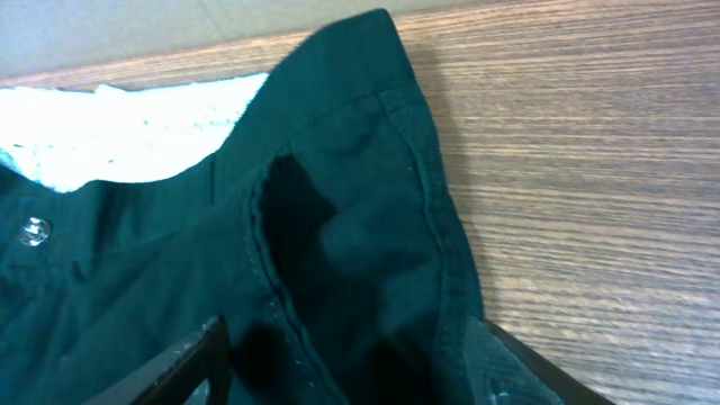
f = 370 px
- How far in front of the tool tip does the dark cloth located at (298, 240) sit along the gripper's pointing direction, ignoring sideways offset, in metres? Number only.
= 0.051
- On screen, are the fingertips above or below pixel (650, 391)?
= Above
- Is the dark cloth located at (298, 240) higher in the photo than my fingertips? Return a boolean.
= True
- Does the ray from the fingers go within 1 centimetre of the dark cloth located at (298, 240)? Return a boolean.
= False
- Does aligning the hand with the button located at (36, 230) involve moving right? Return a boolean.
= False
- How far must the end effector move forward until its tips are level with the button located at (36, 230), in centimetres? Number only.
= 8.9
